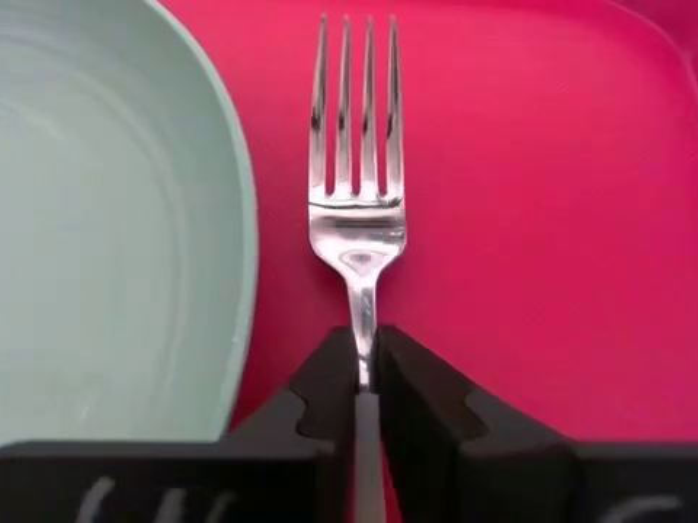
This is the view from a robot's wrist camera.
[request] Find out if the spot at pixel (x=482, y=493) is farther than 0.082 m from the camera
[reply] No
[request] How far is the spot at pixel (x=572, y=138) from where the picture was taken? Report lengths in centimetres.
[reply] 16.2 cm
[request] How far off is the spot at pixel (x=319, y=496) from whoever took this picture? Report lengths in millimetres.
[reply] 35 mm
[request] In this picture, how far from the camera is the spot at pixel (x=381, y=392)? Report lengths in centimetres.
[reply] 9.4 cm
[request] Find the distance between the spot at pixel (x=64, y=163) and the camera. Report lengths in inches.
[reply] 5.3 in
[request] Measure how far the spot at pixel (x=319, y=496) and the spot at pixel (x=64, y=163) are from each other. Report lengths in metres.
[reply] 0.139 m
